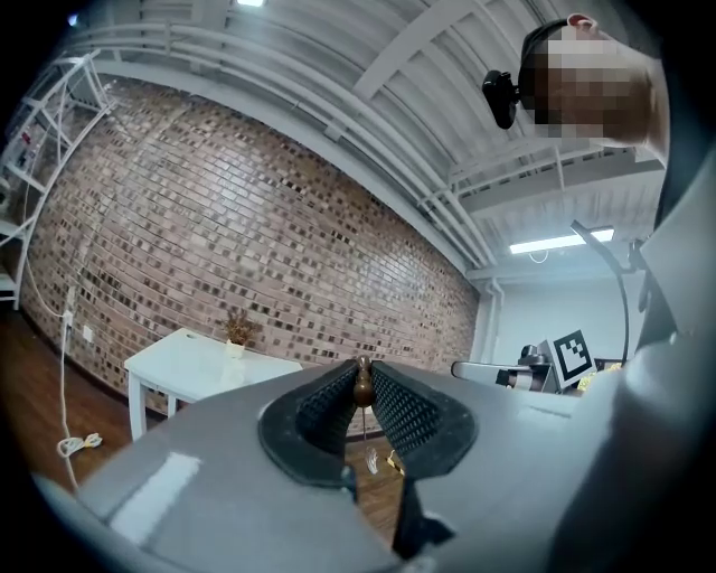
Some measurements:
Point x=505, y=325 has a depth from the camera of 2.3 m.
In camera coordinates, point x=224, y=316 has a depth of 0.9 m.
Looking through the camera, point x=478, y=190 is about 1.6 m away.
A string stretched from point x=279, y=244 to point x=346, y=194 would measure 0.7 m.
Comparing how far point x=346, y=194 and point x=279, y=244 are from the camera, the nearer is point x=279, y=244.
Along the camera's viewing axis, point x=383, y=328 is 1.5 m out.
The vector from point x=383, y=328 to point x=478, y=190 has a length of 2.0 m.
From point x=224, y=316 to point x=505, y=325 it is 3.6 m.
